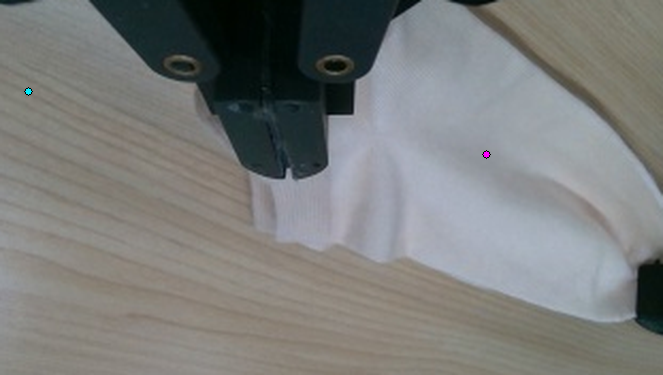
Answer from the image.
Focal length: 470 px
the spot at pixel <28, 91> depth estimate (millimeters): 123
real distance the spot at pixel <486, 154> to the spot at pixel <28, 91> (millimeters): 140
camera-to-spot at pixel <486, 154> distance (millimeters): 157
